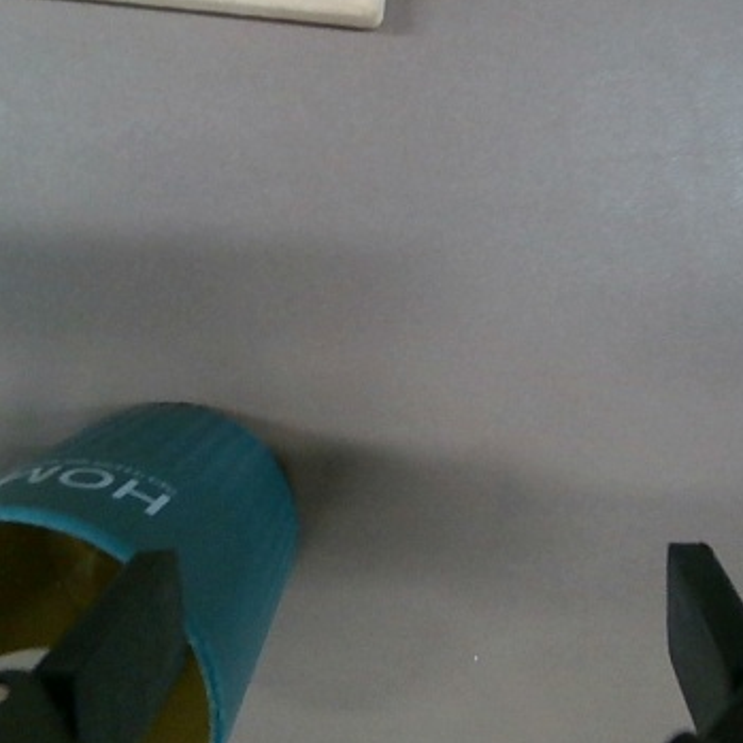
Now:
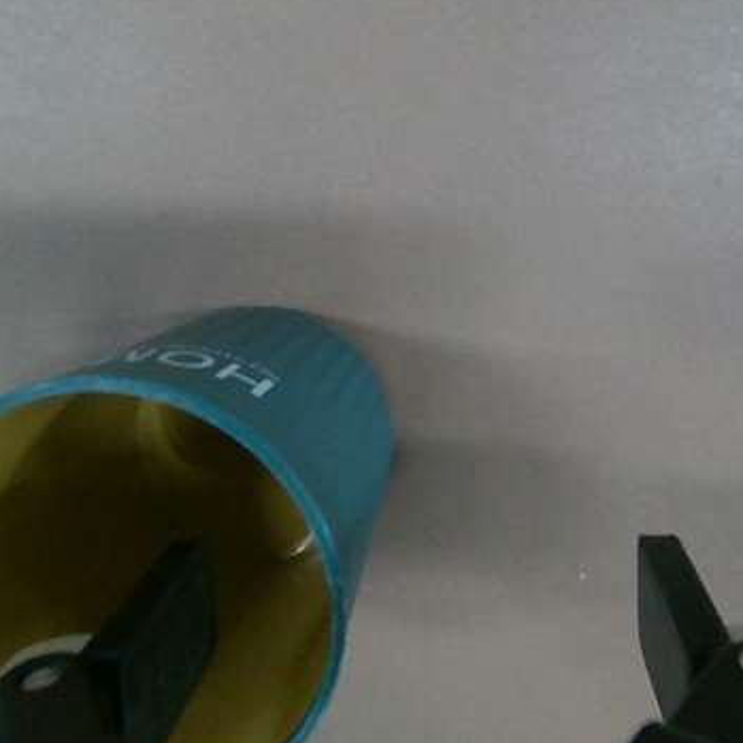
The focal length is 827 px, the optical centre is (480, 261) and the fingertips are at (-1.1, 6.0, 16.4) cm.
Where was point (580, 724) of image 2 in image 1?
out of view
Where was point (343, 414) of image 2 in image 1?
[240, 519]
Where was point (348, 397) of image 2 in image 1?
[247, 499]
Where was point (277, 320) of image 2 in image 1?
[186, 422]
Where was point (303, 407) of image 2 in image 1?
[198, 519]
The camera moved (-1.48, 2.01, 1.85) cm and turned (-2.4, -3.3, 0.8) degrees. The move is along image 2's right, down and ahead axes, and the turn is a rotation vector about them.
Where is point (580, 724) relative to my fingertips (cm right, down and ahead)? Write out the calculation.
In image 1: out of view, so can't triangulate
Depth by eye ≈ 24.2 cm
Right of the camera ≈ 3.0 cm
Down from the camera ≈ 13.7 cm
From the fingertips = (right, down, depth) − fingertips = (3.0, 13.7, 24.2) − (-1.1, 6.0, 16.4) = (4.1, 7.7, 7.8) cm
Between the fingers? no
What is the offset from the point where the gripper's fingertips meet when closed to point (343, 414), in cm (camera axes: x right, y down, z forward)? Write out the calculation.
In image 1: (240, 519)
Lens distortion: small
Corrected for the turn = (240, 519) rotated by (2.4, 3.3, -0.8) degrees = (297, 481)
Disparity in y = 481 − 414 = 67 px
Pixels from centre = 481 − 261 = 220 px
Depth = (focal length × move down − pixels from centre × move ahead) ÷ disparity = (827 × 2.01 − 220 × 1.85) ÷ 67 = (1662.27 − 407) ÷ 67 = 1255.27 ÷ 67 = 18.7 cm
Right of the camera = (x − centre x) × depth ÷ focal length = (343 − 480) × 18.7 ÷ 827 = -3.1 cm
Down from the camera = (y − centre y) × depth ÷ focal length = (414 − 261) × 18.7 ÷ 827 = 3.5 cm
From the fingertips = (right, down, depth) − fingertips = (-3.1, 3.5, 18.7) − (-1.1, 6.0, 16.4) = (-2.0, -2.5, 2.3) cm
Between the fingers? no
